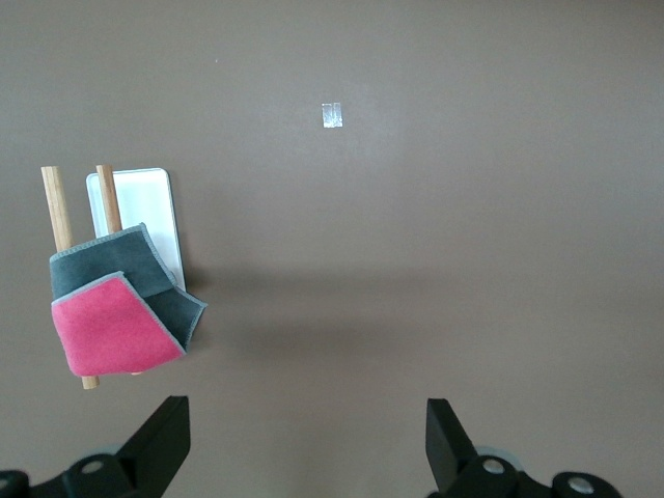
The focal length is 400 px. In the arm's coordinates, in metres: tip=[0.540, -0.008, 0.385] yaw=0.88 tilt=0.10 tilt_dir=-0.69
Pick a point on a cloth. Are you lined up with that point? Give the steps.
Cloth: at (122, 316)
Spot straight below the gripper: (327, 246)
Gap right in the picture: about -0.219 m
Gap up in the picture: about -0.052 m
Picture right, in the arm's axes = (cos(yaw), sin(yaw)) = (cos(0.88), sin(0.88)) = (0.637, 0.771)
Picture up, in the arm's axes = (-sin(yaw), cos(yaw)) = (-0.771, 0.637)
Move = gap right * picture right + gap up * picture up = -0.219 * (0.637, 0.771) + (-0.052) * (-0.771, 0.637) = (-0.099, -0.202) m
Target = tip + move = (0.540, -0.008) + (-0.099, -0.202) = (0.441, -0.210) m
Length of the move = sqrt((-0.099)^2 + (-0.202)^2) = 0.225 m
Lined up (within 0.02 m)? 0.225 >= 0.02, so no
